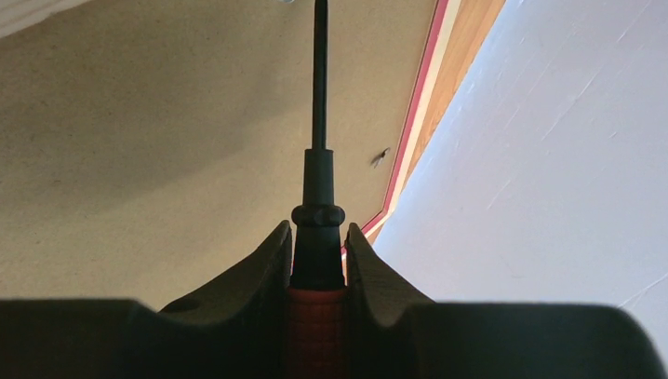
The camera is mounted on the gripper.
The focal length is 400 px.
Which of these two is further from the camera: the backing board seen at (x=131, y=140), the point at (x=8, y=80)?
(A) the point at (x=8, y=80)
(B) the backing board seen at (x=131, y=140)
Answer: B
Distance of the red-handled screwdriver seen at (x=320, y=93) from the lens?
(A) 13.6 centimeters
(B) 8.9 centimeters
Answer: A
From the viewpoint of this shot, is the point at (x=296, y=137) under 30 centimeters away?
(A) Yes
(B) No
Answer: A
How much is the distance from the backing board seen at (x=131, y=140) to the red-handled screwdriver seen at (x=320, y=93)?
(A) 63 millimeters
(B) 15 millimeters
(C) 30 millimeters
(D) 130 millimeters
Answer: A
